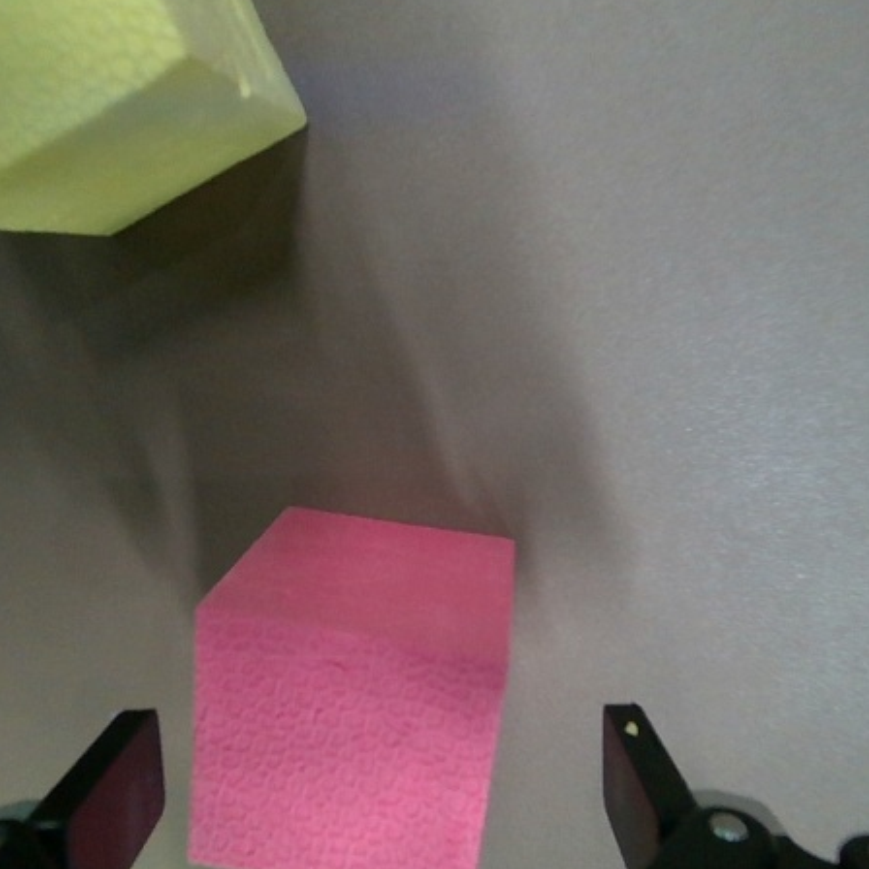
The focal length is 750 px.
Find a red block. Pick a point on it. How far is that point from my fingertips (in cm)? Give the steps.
Where the fingertips would meet: pixel (383, 716), depth ≈ 16.4 cm
Red block: pixel (354, 703), depth ≈ 13.9 cm
Forward = object depth − fingertip depth = 13.9 − 16.4 = -2.5 cm
Right of the fingertips ≈ -0.4 cm
Down from the fingertips ≈ -1.2 cm
Total distance = √(forward² + right² + down²) = √((-2.5)² + (-0.4)² + (-1.2)²) = 2.8 cm
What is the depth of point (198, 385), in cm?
19.0
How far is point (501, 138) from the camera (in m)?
0.17
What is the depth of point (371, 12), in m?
0.17
